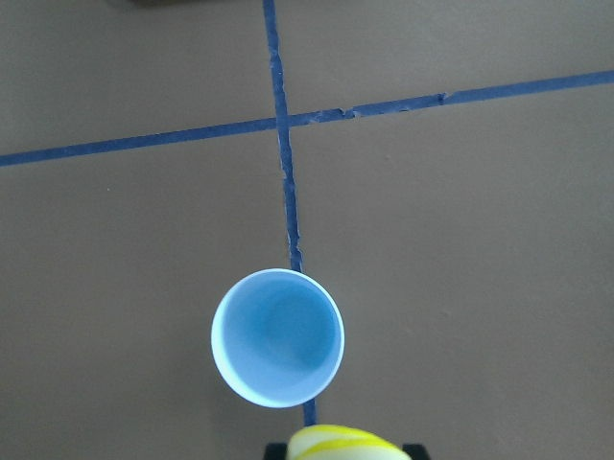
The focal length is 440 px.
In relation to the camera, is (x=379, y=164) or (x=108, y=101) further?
(x=108, y=101)

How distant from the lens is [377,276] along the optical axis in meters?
0.336

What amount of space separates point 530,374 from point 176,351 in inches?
10.28

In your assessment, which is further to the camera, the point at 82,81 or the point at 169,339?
the point at 82,81

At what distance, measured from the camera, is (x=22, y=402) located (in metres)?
0.349

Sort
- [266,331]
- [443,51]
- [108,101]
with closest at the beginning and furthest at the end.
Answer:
1. [266,331]
2. [443,51]
3. [108,101]

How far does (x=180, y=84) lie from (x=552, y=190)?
308 millimetres

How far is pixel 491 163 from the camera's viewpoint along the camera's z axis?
339 millimetres

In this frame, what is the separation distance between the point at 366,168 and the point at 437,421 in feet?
0.635

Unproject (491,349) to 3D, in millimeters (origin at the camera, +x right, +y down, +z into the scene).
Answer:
(132, 87, 319)

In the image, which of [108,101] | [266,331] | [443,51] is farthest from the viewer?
[108,101]

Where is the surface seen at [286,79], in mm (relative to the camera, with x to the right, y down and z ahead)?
(-18, -124, 367)

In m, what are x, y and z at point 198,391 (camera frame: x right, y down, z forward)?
(-0.083, 0.124, 0.336)

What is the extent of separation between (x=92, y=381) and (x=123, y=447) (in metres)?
0.055

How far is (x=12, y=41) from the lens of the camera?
0.401m

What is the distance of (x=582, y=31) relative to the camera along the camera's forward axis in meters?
0.347

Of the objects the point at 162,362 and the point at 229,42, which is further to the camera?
the point at 229,42

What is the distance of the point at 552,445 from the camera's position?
0.306 m

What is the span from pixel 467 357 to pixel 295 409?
0.131m

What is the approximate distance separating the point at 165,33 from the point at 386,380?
34.0 centimetres

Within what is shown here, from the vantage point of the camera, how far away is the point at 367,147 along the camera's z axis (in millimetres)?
351

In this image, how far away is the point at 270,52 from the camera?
37.2 centimetres

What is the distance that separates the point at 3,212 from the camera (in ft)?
1.232
